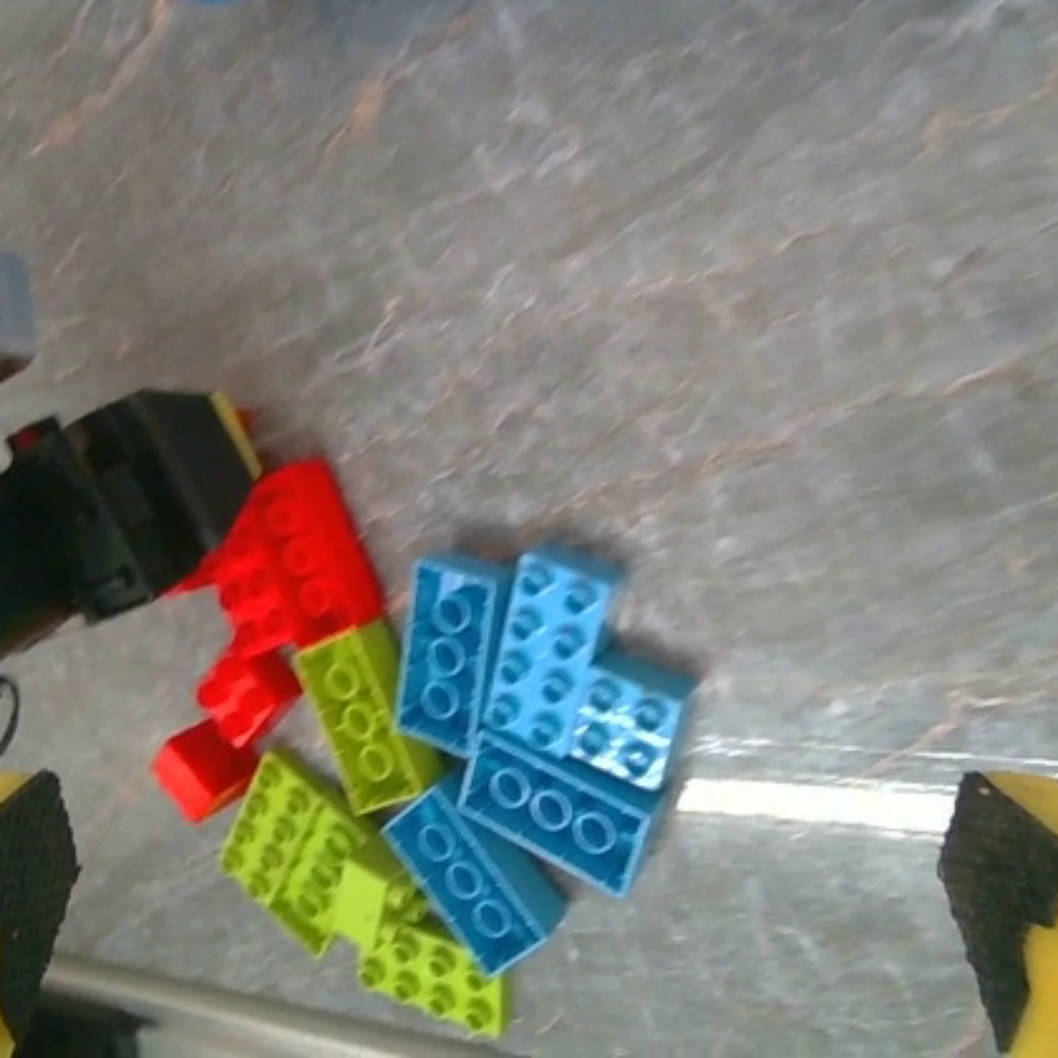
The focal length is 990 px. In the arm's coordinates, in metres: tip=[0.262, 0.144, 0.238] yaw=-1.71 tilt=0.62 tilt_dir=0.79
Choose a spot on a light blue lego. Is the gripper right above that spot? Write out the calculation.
Light blue lego: pixel (560, 598)
Where the gripper would land: (884, 498)
Offset right in the image ≈ -0.095 m
Offset up in the image ≈ -0.037 m
Image right, in the arm's axes = (cos(yaw), sin(yaw)) = (cos(-1.71), sin(-1.71)) = (-0.139, -0.990)
Image up, in the arm's axes = (-sin(yaw), cos(yaw)) = (0.990, -0.139)
Move = offset right × image right + offset up × image up = -0.095 × (-0.139, -0.990) + (-0.037) × (0.990, -0.139) = (-0.023, 0.099) m
Target = tip + move = (0.262, 0.144) + (-0.023, 0.099) = (0.239, 0.243) m
Length of the move = √((-0.023)² + 0.099²) = 0.102 m
Lined up (within 0.02 m)? 0.102 ≥ 0.02, so no
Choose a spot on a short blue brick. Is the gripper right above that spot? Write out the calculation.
Short blue brick: pixel (628, 719)
Where the gripper would land: (884, 498)
Offset right in the image ≈ -0.071 m
Offset up in the image ≈ -0.073 m
Image right, in the arm's axes = (cos(yaw), sin(yaw)) = (cos(-1.71), sin(-1.71)) = (-0.139, -0.990)
Image up, in the arm's axes = (-sin(yaw), cos(yaw)) = (0.990, -0.139)
Move = offset right × image right + offset up × image up = -0.071 × (-0.139, -0.990) + (-0.073) × (0.990, -0.139) = (-0.062, 0.080) m
Target = tip + move = (0.262, 0.144) + (-0.062, 0.080) = (0.200, 0.224) m
Length of the move = √((-0.062)² + 0.080²) = 0.101 m
Lined up (within 0.02 m)? 0.101 ≥ 0.02, so no
